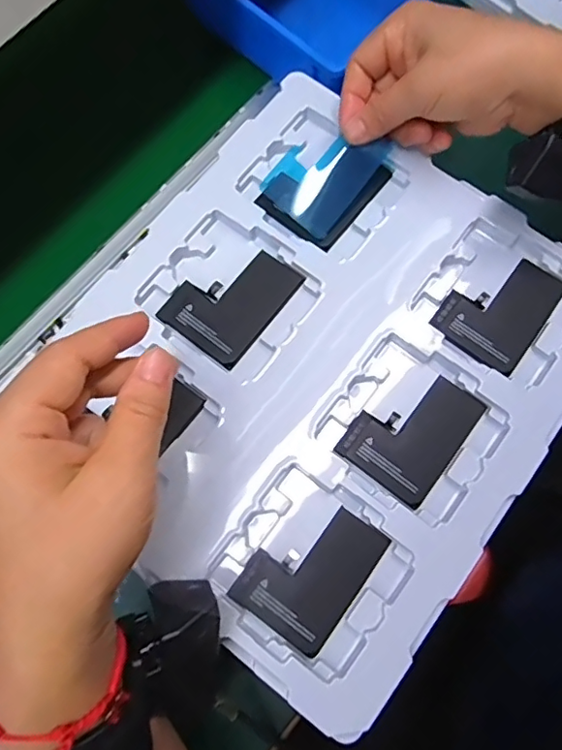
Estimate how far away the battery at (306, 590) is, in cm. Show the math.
Edges: (350, 512), (272, 629)
Physical span ≈ 7.9 cm
Apparent span = √((350 − 272)² + (629 − 512)²) = 141 px
Focal length ≈ 540 px
Depth = focal length × physical span / apparent span = 540 × 7.9 / 141 = 30.3 cm
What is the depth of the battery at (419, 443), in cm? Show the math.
Edges: (446, 379), (373, 480)
Physical span ≈ 7.4 cm
Apparent span = √((446 − 373)² + (480 − 379)²) = 125 px
Depth = focal length × physical span / apparent span = 540 × 7.4 / 125 = 32.0 cm
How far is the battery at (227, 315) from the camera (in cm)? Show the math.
Edges: (266, 253), (192, 343)
Physical span ≈ 7.4 cm
Apparent span = √((266 − 192)² + (343 − 253)²) = 117 px
Depth = focal length × physical span / apparent span = 540 × 7.4 / 117 = 34.2 cm
